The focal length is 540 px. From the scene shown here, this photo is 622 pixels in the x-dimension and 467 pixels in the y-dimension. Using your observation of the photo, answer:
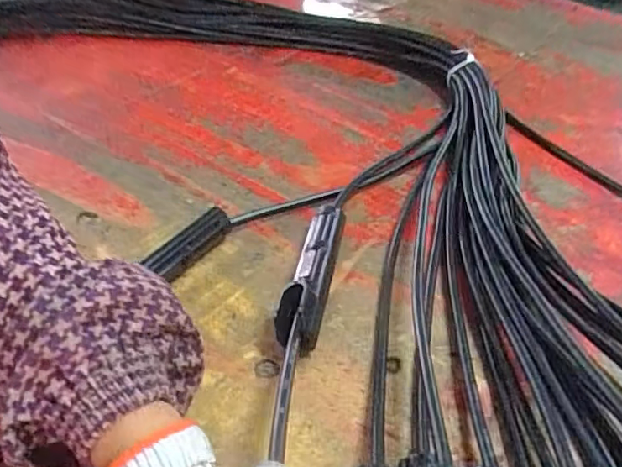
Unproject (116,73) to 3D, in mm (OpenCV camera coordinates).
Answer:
(-262, -211, 748)

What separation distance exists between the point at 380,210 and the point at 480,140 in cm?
16.6

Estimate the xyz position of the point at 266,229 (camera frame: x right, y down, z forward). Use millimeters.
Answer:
(-42, -2, 513)

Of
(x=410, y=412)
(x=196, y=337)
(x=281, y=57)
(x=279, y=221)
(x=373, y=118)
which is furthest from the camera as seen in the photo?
(x=281, y=57)

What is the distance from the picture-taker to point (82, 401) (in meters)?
0.234

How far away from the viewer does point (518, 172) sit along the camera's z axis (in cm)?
60.0

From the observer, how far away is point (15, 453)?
9.16 inches

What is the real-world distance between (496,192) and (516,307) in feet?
0.522

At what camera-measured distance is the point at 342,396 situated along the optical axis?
0.383 meters

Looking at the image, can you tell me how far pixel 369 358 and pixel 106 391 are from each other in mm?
223

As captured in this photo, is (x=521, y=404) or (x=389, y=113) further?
(x=389, y=113)

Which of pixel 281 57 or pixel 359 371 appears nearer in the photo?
pixel 359 371

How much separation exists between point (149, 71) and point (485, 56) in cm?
48.3

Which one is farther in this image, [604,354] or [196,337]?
[604,354]

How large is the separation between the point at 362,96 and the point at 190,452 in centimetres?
56.7

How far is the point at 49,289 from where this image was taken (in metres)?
0.258

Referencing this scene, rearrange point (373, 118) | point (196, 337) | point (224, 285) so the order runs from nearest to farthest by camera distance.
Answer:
point (196, 337) → point (224, 285) → point (373, 118)

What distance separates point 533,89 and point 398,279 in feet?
1.463

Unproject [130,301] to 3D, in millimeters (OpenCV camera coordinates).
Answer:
(-89, 34, 264)

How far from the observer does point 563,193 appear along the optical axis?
58.6 cm

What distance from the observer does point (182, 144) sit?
2.020 ft

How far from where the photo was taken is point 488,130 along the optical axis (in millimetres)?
634

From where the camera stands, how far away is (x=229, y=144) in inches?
24.40
